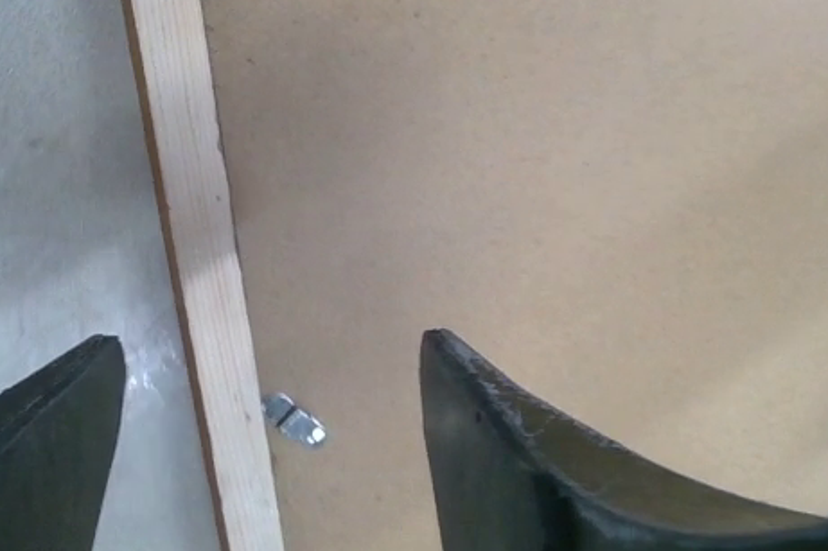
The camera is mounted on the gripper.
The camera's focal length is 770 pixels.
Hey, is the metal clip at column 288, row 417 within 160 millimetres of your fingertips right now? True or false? True
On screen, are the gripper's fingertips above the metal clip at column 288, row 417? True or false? True
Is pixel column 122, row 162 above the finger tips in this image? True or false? True
